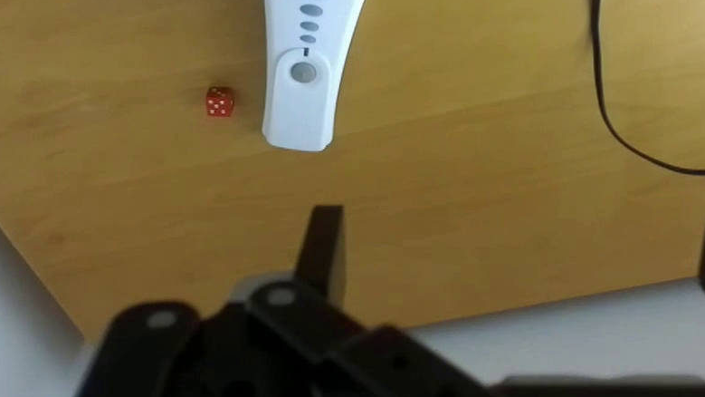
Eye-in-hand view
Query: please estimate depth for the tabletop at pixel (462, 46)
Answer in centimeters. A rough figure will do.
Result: 43 centimeters
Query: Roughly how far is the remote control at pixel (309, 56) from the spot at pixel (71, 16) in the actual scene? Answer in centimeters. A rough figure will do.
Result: 16 centimeters
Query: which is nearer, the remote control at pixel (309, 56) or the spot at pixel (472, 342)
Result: the remote control at pixel (309, 56)
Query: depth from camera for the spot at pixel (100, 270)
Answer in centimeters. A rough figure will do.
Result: 57 centimeters
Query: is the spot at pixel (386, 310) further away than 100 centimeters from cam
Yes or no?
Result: no
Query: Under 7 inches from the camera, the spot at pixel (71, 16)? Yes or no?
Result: no
